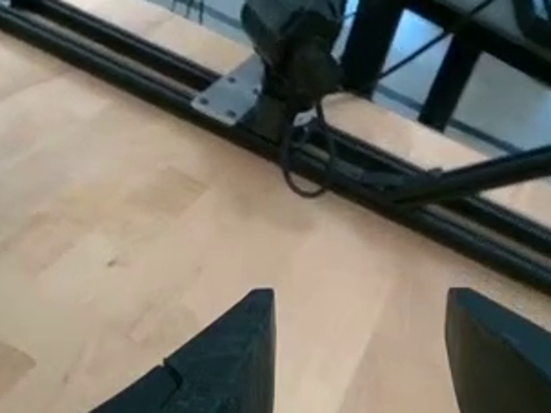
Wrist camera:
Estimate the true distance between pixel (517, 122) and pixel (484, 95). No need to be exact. about 0.21 metres
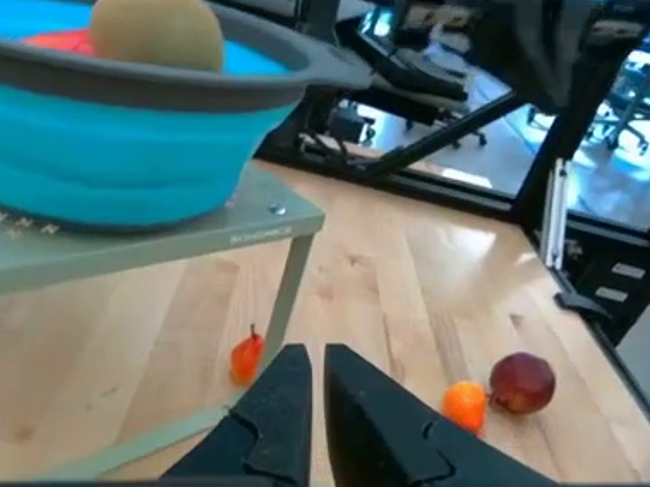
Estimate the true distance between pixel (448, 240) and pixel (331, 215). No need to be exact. about 0.15 metres
